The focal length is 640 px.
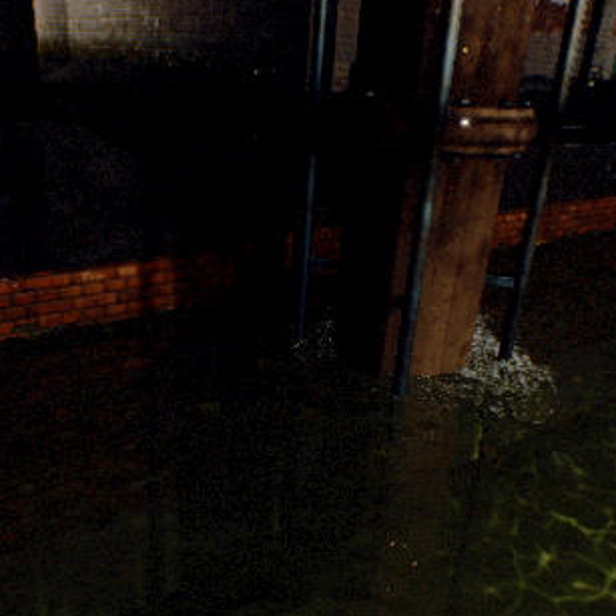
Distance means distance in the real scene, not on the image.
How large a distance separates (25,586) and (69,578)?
1.24 feet

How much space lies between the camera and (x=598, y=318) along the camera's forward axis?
9.80 m

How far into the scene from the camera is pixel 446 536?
800 cm

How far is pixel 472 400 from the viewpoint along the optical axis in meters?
8.45

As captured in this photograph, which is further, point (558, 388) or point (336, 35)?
point (558, 388)

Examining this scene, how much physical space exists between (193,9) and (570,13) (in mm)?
8826

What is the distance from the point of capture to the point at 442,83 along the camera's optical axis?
3.44m

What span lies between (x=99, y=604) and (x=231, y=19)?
8.69 metres

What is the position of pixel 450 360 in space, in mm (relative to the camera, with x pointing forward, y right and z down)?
(4401, 969, 370)

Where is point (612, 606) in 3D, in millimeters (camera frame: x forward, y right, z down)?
(7661, 3664, 3619)

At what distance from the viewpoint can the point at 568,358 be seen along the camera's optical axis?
31.7 feet

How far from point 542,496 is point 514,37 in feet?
23.2

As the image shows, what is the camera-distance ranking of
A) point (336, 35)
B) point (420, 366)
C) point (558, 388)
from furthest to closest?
point (558, 388) → point (336, 35) → point (420, 366)

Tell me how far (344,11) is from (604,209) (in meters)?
4.32

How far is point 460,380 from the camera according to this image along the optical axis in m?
4.40

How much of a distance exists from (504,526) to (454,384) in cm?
479

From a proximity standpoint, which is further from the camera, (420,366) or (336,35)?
(336,35)

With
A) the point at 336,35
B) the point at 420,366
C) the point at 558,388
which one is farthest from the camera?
the point at 558,388

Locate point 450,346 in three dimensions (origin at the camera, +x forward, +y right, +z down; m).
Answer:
(4.35, 0.96, 0.27)

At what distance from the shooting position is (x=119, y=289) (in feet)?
16.1

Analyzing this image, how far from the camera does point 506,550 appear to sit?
8.05 m

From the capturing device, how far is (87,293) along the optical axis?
477 centimetres
